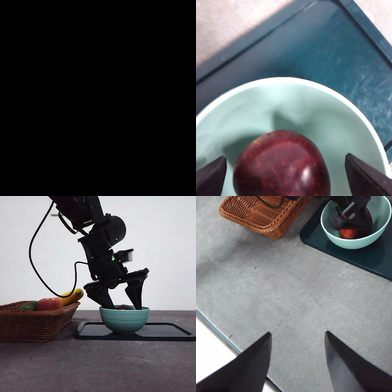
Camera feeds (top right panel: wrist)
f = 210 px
Query: my fingertips and the plum located at (x=282, y=176), less than 2 inches apart? (yes/no)
Result: Yes.
